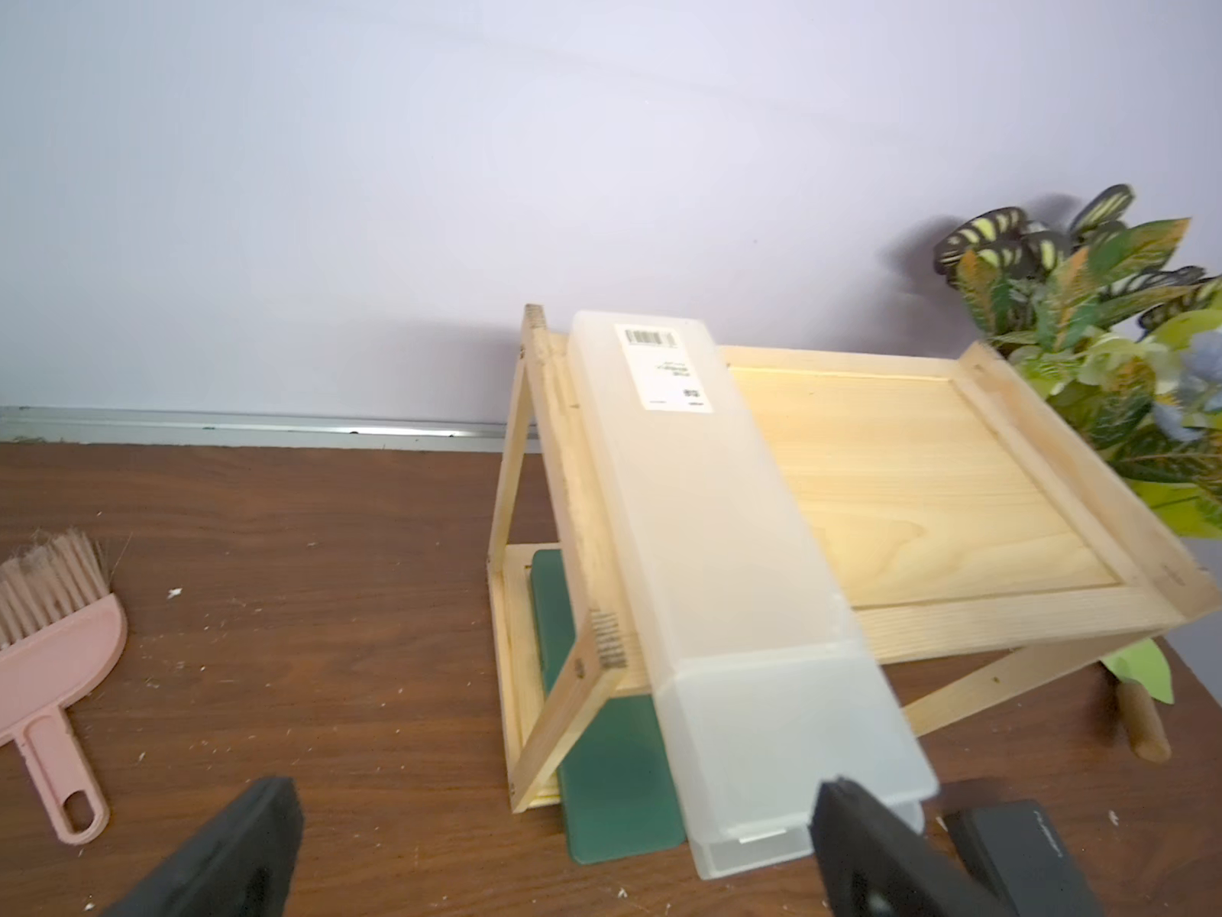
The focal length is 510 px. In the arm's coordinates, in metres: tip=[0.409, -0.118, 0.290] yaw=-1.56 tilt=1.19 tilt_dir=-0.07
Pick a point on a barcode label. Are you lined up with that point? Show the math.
Barcode label: pixel (656, 354)
Where the gripper would land if it went straight down: (459, 902)
Gap right in the picture ≈ 0.053 m
Gap up in the picture ≈ 0.175 m
Picture right, in the arm's axes = (cos(yaw), sin(yaw)) = (cos(-1.56), sin(-1.56)) = (0.011, -1.000)
Picture up, in the arm's axes = (-sin(yaw), cos(yaw)) = (1.000, 0.011)
Move = gap right × picture right + gap up × picture up = 0.053 × (0.011, -1.000) + 0.175 × (1.000, 0.011) = (0.176, -0.051) m
Goal = tip + move = (0.409, -0.118) + (0.176, -0.051) = (0.585, -0.169) m
Length of the move = √(0.176² + (-0.051)²) = 0.183 m
Lined up (within 0.02 m)? 0.183 ≥ 0.02, so no
